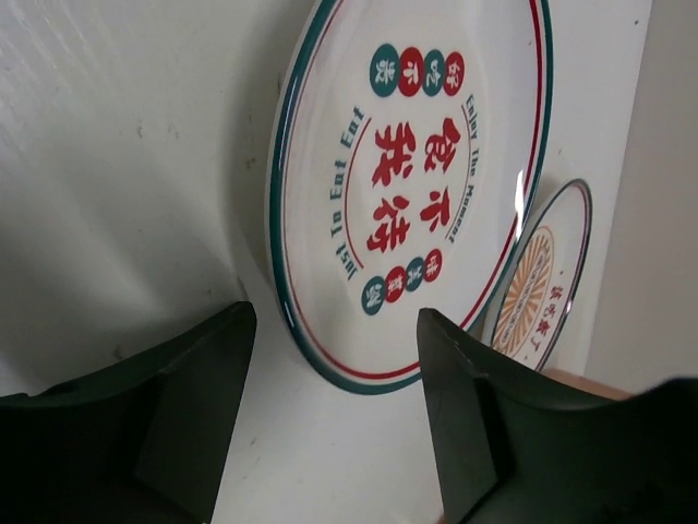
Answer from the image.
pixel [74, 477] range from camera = 60mm.
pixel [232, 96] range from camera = 122mm.
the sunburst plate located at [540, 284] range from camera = 390mm.
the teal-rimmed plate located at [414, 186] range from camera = 196mm.
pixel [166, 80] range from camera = 108mm.
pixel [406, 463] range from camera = 293mm.
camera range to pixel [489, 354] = 99mm.
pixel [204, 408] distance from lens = 107mm.
